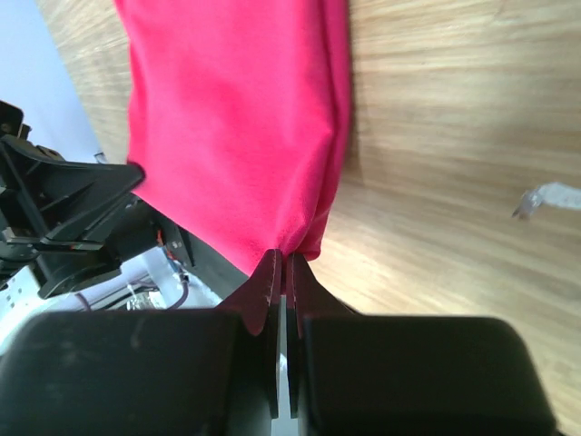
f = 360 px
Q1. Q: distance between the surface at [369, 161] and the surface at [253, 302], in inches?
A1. 3.2 in

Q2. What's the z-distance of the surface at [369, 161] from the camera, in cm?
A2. 14.4 cm

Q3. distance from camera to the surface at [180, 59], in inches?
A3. 8.0 in

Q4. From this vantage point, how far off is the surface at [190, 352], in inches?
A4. 1.3 in

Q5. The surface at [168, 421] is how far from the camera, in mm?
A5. 30 mm

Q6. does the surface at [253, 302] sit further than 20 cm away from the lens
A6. no

